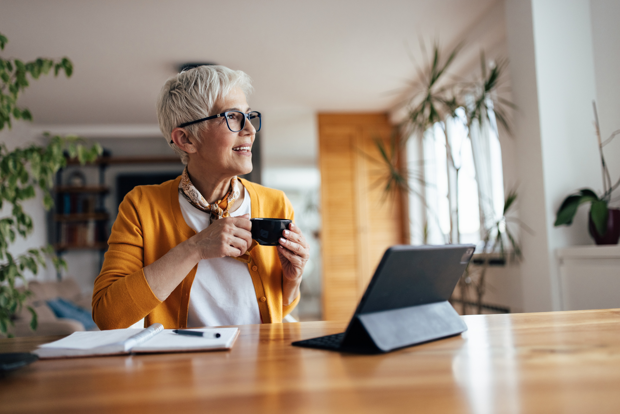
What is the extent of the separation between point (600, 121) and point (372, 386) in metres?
2.72

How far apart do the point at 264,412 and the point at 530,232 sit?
2.66m

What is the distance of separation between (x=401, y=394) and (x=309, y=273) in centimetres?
522

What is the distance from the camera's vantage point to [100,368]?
2.09 feet

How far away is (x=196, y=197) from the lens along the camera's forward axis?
4.39 feet

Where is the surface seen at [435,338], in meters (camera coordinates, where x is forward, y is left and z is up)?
(0.74, -0.21, -0.22)

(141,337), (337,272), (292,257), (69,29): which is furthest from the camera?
(337,272)

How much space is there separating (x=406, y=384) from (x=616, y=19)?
2.84 metres

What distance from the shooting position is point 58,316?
3645 millimetres

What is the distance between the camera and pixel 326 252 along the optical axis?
18.4 ft

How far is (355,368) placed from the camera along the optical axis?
1.92 ft

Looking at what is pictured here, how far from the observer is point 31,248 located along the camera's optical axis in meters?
5.53

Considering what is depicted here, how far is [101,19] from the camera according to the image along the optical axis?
128 inches

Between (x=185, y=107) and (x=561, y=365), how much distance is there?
118 centimetres

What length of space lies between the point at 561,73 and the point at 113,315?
2.70m

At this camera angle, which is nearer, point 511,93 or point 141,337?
point 141,337

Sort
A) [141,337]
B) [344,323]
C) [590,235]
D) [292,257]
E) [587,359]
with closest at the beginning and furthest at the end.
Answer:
1. [587,359]
2. [141,337]
3. [344,323]
4. [292,257]
5. [590,235]

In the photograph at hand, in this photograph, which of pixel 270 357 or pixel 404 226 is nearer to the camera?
pixel 270 357

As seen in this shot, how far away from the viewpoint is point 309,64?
424 centimetres

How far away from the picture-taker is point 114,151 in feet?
21.3

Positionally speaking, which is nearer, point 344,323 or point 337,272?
point 344,323

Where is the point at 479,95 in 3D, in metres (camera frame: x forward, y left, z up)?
(3.78, -1.48, 0.97)

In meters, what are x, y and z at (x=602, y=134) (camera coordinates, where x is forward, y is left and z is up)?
(2.54, -1.71, 0.43)
